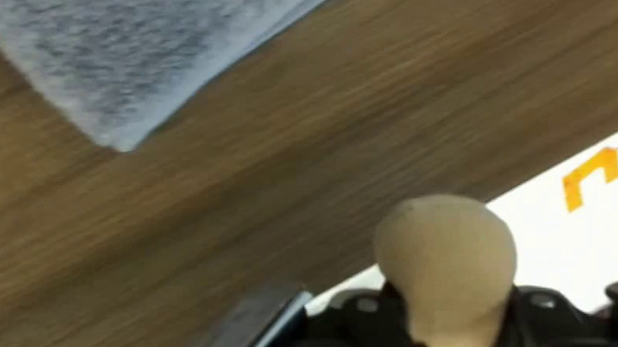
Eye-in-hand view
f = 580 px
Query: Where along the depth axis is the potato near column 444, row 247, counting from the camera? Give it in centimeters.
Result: Roughly 14.2 centimeters.
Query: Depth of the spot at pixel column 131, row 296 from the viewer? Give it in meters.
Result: Its depth is about 0.244 meters.
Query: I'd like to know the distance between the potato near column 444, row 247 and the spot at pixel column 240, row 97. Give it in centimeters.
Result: Straight line: 10.7 centimeters.
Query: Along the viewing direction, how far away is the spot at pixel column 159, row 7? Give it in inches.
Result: Its depth is about 7.4 inches.
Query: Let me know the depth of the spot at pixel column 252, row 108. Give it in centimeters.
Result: About 22.1 centimeters.
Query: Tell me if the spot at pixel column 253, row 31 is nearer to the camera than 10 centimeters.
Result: No.
